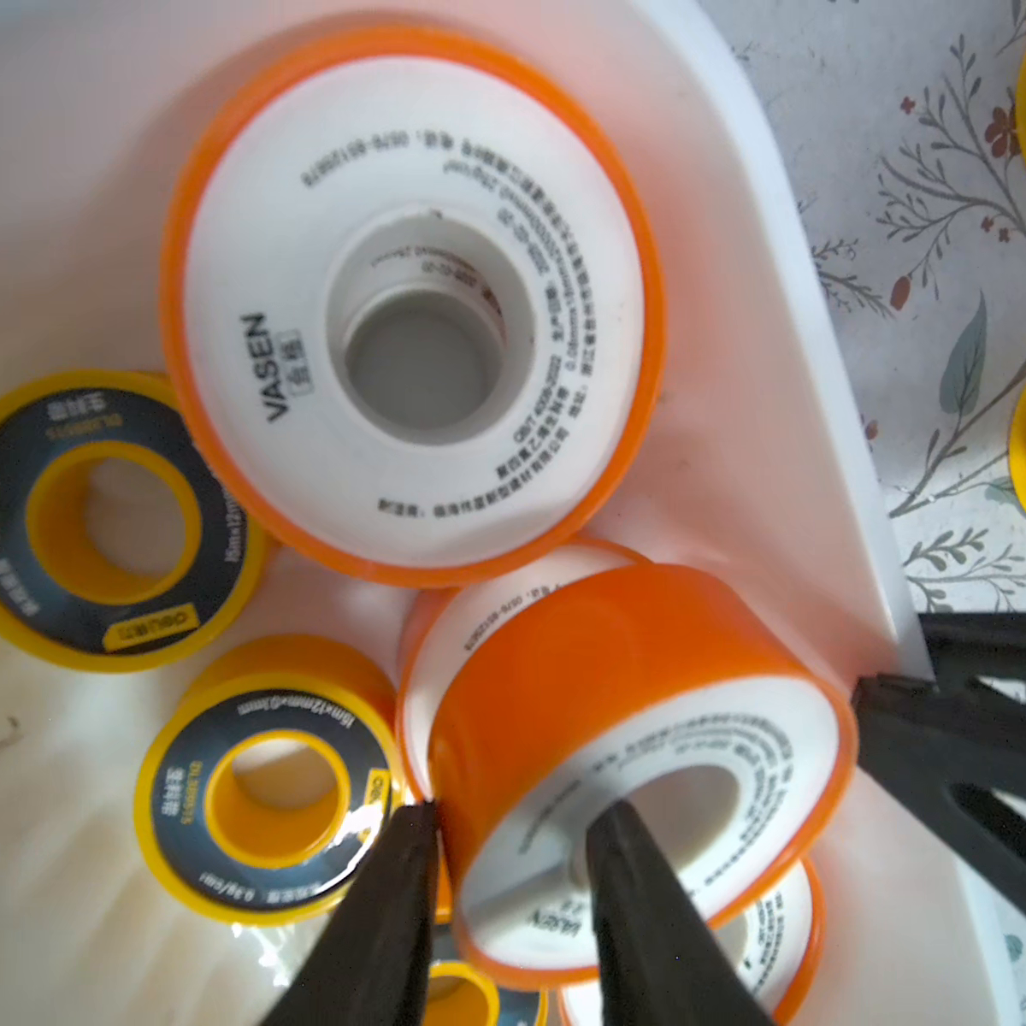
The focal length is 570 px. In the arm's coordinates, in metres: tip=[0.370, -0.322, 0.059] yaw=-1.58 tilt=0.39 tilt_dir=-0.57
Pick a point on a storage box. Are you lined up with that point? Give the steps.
Storage box: pixel (787, 293)
Spot straight below the gripper: (530, 833)
Offset right in the picture ≈ 0.036 m
Offset up in the picture ≈ 0.080 m
Picture right, in the arm's axes = (cos(yaw), sin(yaw)) = (cos(-1.58), sin(-1.58)) = (-0.009, -1.000)
Picture up, in the arm's axes = (-sin(yaw), cos(yaw)) = (1.000, -0.009)
Move = offset right * picture right + offset up * picture up = 0.036 * (-0.009, -1.000) + 0.080 * (1.000, -0.009) = (0.080, -0.037) m
New position = tip + move = (0.370, -0.322) + (0.080, -0.037) = (0.450, -0.359) m
Length of the move = sqrt(0.080^2 + (-0.037)^2) = 0.088 m
Lined up (within 0.02 m)? 0.088 >= 0.02, so no
